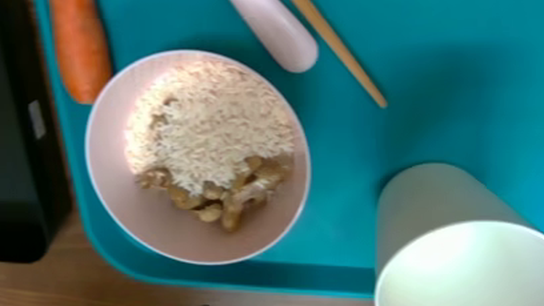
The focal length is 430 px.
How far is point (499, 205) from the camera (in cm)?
18.7
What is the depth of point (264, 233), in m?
0.242
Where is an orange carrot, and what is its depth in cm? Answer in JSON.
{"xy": [79, 31], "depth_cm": 23.2}
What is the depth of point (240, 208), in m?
0.254
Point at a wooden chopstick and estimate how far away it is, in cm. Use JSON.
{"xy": [343, 52], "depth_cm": 22.5}
